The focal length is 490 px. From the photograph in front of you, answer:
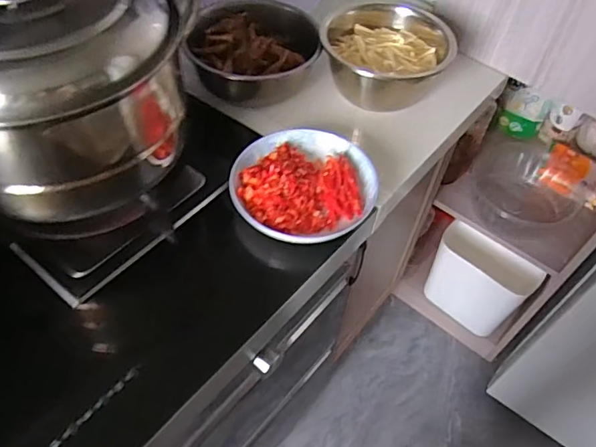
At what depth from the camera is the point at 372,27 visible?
0.76 metres

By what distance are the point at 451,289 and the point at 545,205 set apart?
0.30m

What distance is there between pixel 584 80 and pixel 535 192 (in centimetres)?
43.3

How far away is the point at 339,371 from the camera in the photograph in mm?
1292

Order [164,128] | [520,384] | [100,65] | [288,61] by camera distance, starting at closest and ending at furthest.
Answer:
1. [100,65]
2. [164,128]
3. [288,61]
4. [520,384]

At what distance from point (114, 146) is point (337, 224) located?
10.33 inches

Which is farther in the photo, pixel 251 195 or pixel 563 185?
pixel 563 185

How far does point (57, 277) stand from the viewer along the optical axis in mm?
539

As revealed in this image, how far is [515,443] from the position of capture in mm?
1194

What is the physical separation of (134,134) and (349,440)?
3.240ft

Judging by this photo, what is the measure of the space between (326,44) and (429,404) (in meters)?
0.96

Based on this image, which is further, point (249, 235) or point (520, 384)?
point (520, 384)

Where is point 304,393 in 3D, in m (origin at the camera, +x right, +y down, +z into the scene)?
(0.017, 0.422, 1.223)

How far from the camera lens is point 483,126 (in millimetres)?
1057

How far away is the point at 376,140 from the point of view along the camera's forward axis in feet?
2.54

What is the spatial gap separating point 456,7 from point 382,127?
0.765 ft

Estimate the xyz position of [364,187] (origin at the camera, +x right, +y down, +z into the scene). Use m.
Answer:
(0.083, -0.045, 0.613)

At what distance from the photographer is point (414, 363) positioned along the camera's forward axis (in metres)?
1.34

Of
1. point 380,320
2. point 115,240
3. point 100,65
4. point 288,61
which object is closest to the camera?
point 100,65

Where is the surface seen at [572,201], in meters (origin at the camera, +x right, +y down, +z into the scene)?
(0.583, -0.046, 1.048)

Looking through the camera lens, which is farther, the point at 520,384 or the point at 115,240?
the point at 520,384

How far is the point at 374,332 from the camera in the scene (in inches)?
54.44

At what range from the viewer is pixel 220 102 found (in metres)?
0.73
